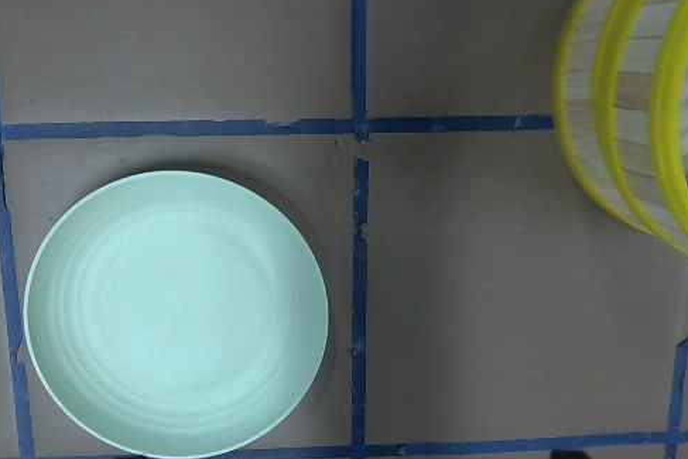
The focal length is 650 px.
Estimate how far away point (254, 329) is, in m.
0.462
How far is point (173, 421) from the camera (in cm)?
46.7
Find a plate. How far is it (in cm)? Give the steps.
Position in the image: (174, 305)
Edges: (24, 314), (327, 314)
Apparent span = 327 - 24 = 303 px
Real span ≈ 20.0 cm
Depth = focal length * real span / apparent span = 650 * 20.0 / 303 = 42.9 cm
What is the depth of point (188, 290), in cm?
45.4
